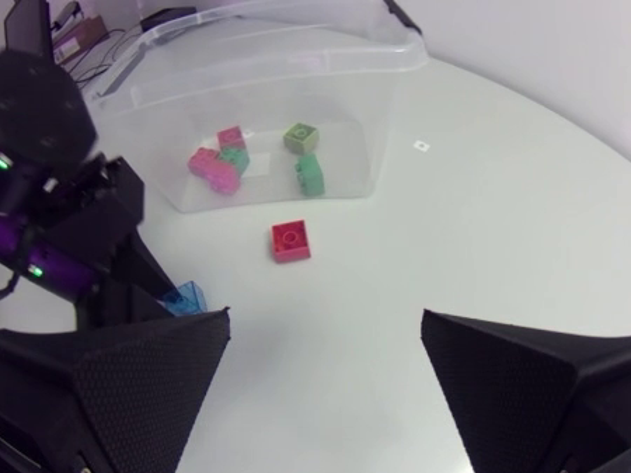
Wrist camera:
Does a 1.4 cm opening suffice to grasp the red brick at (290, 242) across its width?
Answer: no
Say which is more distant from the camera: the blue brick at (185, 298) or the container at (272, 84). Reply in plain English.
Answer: For the blue brick at (185, 298) versus the container at (272, 84), the deeper object is the blue brick.
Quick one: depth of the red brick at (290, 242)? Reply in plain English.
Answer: The camera sees the red brick at (290, 242) at a depth of 29.1 cm.
